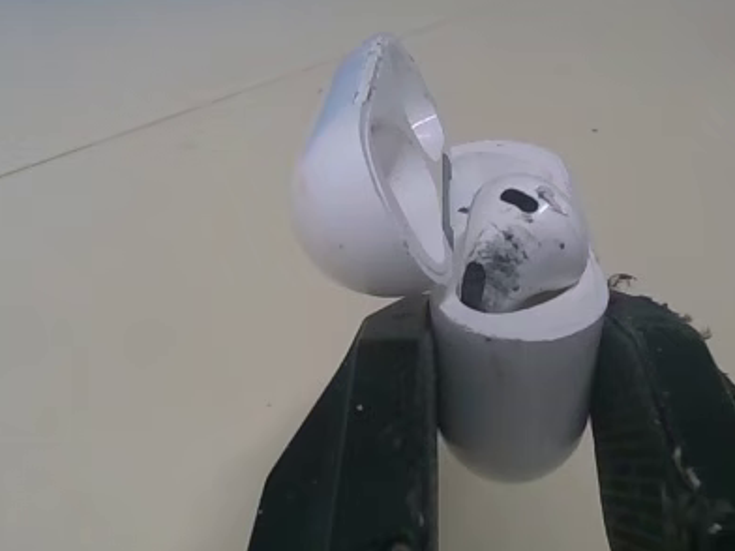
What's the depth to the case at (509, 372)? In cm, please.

Around 7.6 centimetres.

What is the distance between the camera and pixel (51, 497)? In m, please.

Its depth is about 0.159 metres.

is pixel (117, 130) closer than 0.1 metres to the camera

no

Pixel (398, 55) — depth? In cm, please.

It's about 9.4 centimetres away.

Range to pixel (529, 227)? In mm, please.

It's about 75 millimetres away.

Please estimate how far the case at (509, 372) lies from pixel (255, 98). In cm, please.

Best guess: 26.6 centimetres.

